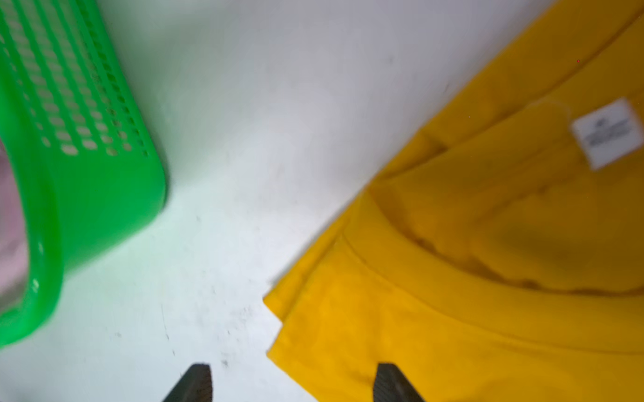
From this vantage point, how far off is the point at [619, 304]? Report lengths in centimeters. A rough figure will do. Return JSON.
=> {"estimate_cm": 12}
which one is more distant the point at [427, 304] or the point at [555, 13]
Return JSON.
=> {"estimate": "point at [427, 304]"}
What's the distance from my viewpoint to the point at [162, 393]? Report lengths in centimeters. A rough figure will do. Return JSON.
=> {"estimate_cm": 24}
